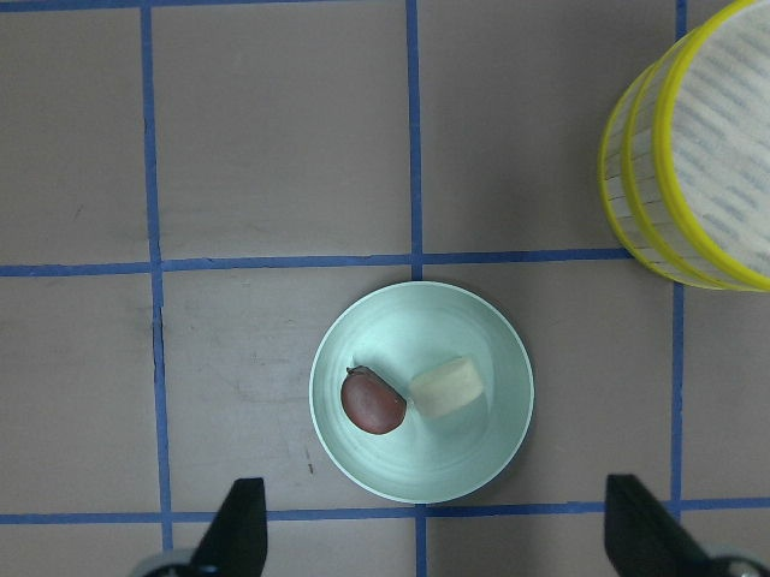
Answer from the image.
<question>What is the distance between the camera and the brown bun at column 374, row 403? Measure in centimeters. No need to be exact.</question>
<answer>around 48 centimeters</answer>
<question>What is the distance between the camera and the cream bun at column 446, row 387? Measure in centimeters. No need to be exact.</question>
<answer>around 48 centimeters</answer>
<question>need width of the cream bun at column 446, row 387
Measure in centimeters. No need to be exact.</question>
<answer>around 4 centimeters</answer>
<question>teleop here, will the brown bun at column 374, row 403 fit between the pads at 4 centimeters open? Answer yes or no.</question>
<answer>no</answer>
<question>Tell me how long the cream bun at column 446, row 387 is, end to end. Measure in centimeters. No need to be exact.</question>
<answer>around 6 centimeters</answer>
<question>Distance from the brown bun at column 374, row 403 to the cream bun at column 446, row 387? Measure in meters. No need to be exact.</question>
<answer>around 0.06 meters</answer>
